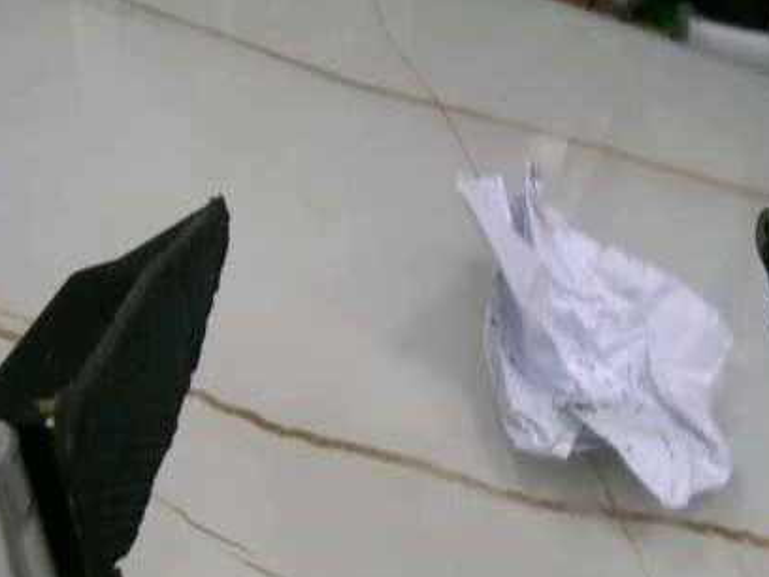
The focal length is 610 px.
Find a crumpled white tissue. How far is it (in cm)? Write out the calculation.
Pixel: (600, 342)
Edges: (490, 356), (720, 315)
Size in the image = sqrt((720 - 490)**2 + (356 - 315)**2) = 234 px
Actual size ~ 11.5 cm
Depth = focal length * actual size / size in the image = 610 * 11.5 / 234 = 30.0 cm
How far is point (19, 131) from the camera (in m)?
0.415
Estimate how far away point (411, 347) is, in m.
0.316
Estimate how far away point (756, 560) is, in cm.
25.2
